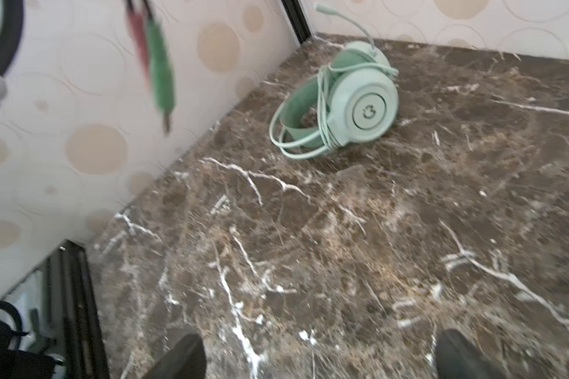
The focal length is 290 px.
Operator: Suppose the photo is turned upside down. Does the green headset end up nearer the bottom than the marble?
Robot: Yes
Operator: After a 180-degree roll of the camera about its lens axis, is the green headset pictured to the left or right of the marble?
Robot: Right
Operator: To have a horizontal scan of the image reach the green headset before the marble, should it begin at the right or left edge?
Robot: Left
